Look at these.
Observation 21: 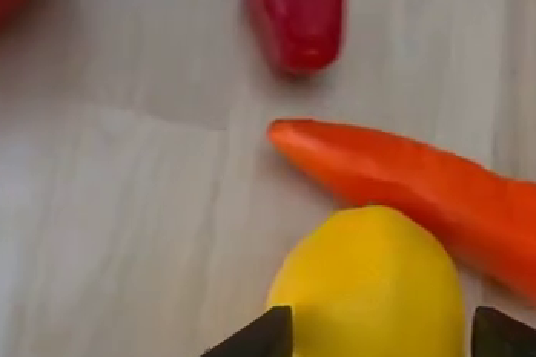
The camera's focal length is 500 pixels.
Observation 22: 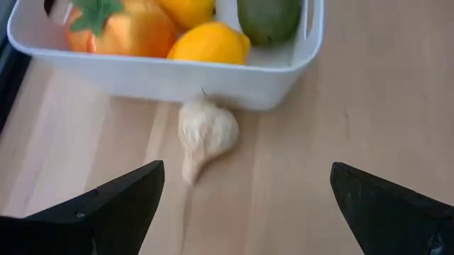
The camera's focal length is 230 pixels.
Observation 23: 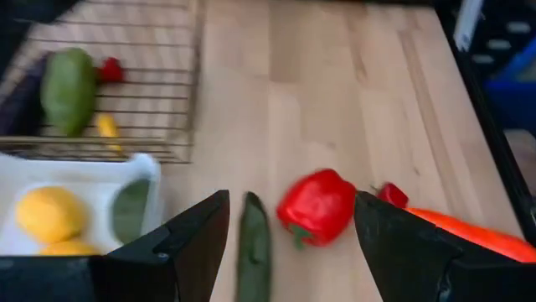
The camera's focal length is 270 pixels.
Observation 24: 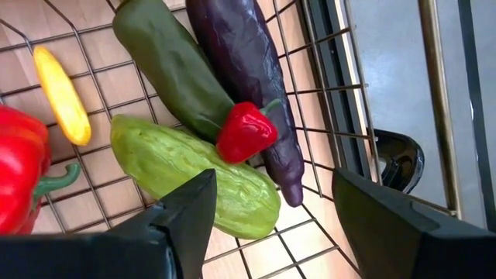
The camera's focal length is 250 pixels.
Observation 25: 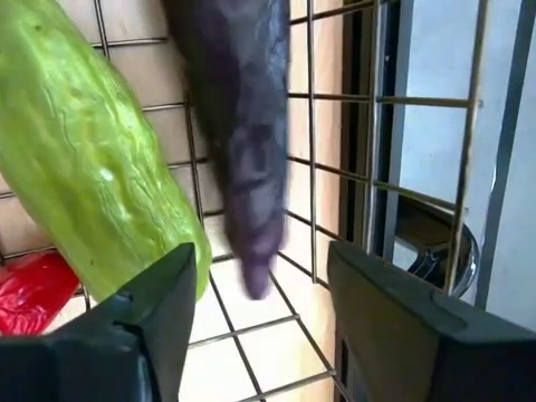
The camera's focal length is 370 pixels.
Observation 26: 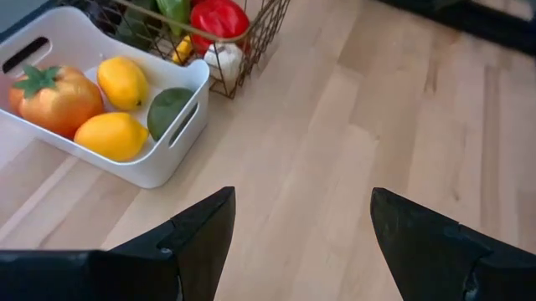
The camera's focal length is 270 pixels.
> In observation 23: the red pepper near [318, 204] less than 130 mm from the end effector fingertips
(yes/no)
no
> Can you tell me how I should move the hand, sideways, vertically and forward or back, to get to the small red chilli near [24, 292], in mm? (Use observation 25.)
left 84 mm, down 23 mm and forward 17 mm
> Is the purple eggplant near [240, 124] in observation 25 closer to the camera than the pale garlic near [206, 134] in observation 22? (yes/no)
yes
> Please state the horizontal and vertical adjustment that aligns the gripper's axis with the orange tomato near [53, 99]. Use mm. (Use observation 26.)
left 222 mm and up 15 mm
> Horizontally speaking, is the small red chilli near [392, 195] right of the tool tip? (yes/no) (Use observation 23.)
yes
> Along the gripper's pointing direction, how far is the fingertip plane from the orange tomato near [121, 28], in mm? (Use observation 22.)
roughly 77 mm
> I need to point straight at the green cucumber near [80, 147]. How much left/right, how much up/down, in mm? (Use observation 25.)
left 52 mm and up 33 mm
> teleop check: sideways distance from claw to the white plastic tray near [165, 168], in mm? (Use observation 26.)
left 118 mm
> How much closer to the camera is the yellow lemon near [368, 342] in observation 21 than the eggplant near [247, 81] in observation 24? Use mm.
47 mm
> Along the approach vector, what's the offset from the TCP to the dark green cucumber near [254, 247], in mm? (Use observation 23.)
roughly 139 mm
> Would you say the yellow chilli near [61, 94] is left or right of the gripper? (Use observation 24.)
left
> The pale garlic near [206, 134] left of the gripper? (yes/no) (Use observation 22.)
yes
